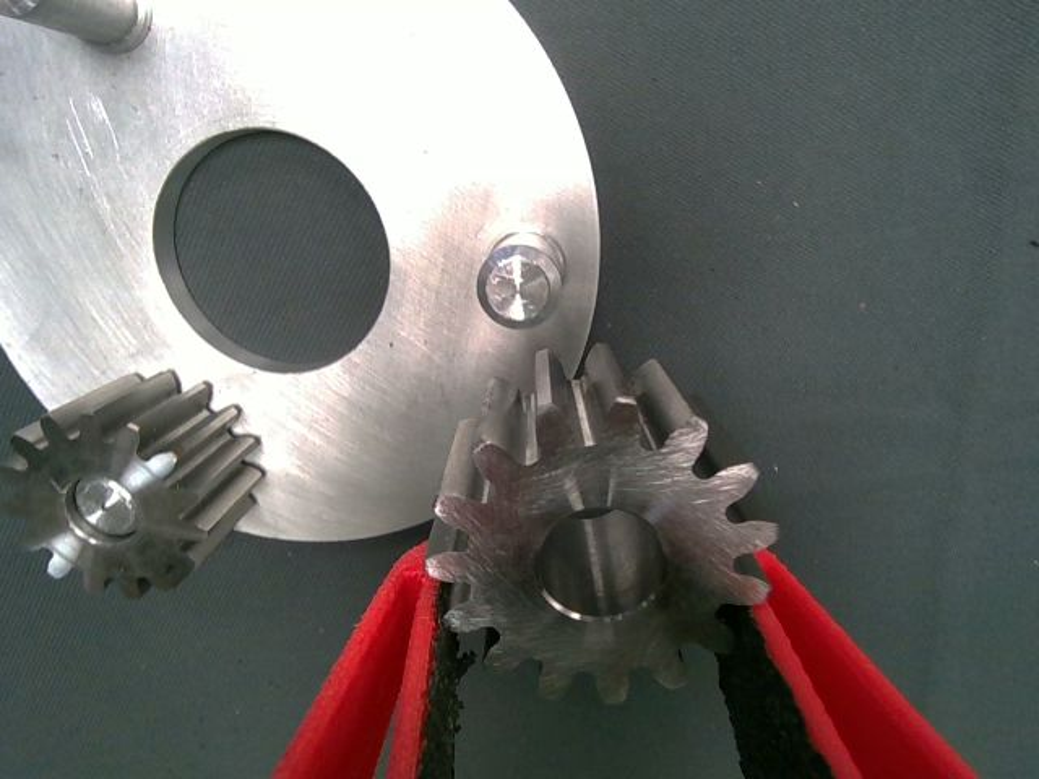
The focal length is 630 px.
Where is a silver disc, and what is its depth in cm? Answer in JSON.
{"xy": [439, 98], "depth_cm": 12.0}
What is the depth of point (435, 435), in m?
0.14
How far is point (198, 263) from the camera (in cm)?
13.9
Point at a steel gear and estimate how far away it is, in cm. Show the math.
Position in the image: (582, 542)
Edges: (483, 417), (689, 641)
Size in the image = sqrt((689 - 483)^2 + (641 - 417)^2) = 304 px
Actual size: about 3.7 cm
Depth = focal length * actual size / size in the image = 630 * 3.7 / 304 = 7.7 cm
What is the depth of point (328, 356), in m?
0.14
